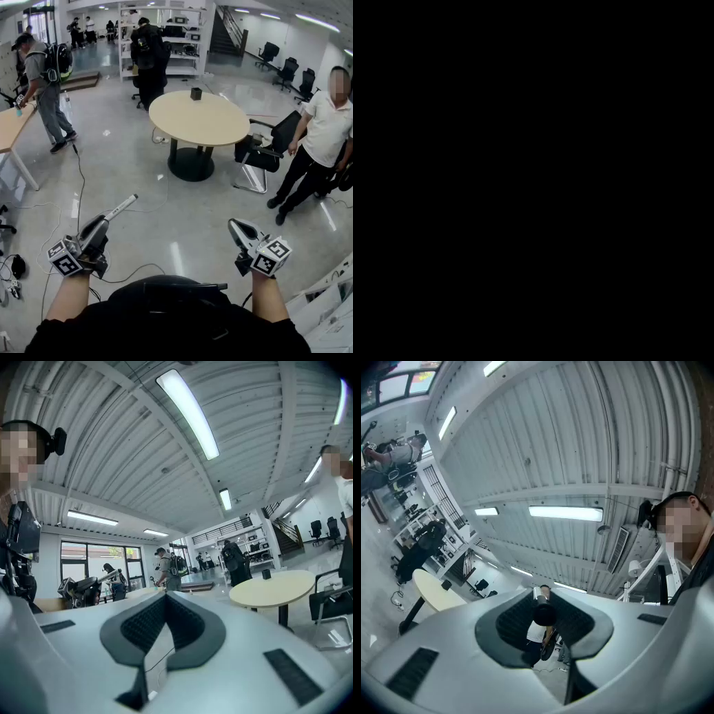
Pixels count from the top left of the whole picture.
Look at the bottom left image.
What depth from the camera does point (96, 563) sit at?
309.8cm

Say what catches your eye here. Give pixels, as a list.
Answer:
- pen holder [264,573]

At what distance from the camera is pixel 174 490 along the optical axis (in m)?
2.288

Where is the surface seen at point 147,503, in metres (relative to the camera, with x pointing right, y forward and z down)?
(-0.738, 2.520, -0.860)

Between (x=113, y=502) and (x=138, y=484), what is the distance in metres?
0.777

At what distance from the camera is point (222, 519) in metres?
4.462

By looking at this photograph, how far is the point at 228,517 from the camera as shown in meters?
4.308

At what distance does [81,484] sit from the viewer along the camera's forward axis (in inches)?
52.10

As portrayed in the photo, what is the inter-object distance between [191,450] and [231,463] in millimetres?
1095

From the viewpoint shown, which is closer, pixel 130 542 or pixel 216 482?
pixel 216 482

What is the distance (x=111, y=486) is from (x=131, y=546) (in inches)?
133.13

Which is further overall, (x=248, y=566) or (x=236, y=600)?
(x=248, y=566)

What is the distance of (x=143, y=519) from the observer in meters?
2.831

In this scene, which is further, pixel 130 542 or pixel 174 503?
pixel 130 542

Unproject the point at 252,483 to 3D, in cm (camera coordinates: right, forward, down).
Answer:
(221.7, 249.3, -154.6)

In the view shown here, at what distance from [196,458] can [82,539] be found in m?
4.040

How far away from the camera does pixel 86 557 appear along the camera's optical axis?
284.3cm

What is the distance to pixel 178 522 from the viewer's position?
4.074 meters
